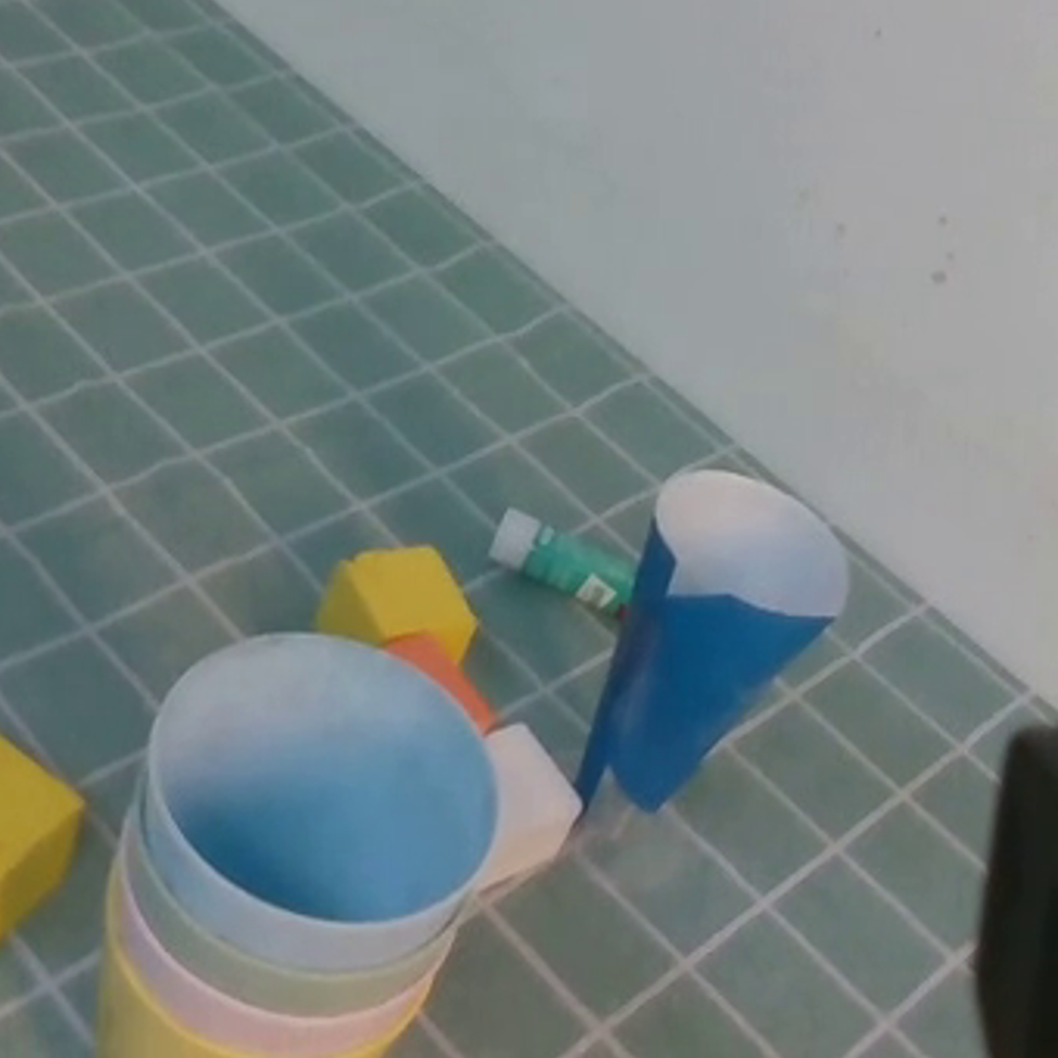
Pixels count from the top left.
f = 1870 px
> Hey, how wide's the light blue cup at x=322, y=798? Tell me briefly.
Approximately 8 centimetres.
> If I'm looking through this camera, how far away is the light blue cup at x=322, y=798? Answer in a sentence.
I'd say 45 centimetres.
